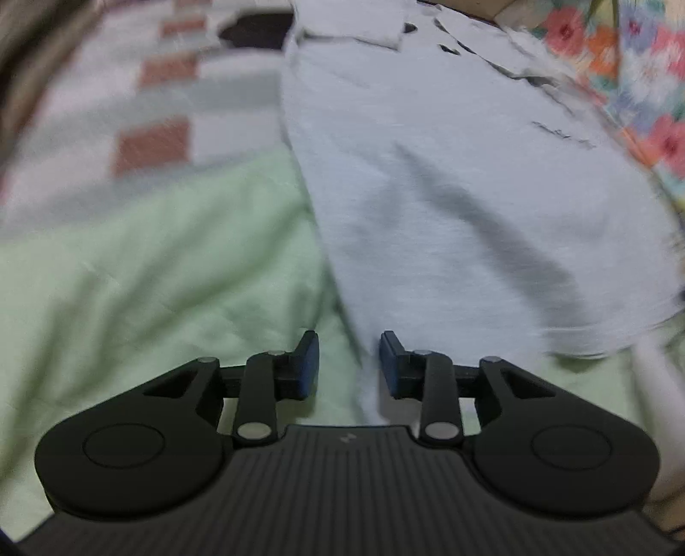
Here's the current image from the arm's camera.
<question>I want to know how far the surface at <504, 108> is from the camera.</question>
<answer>31.0 cm.</answer>
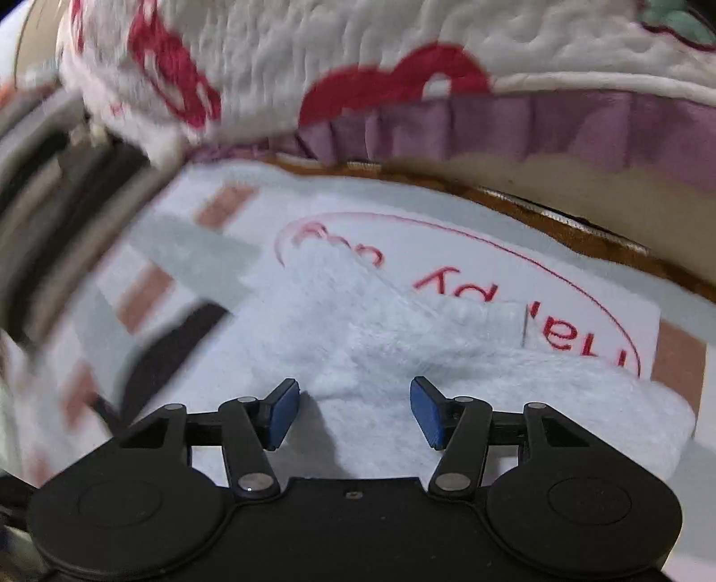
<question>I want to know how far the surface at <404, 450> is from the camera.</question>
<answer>16.0 cm.</answer>
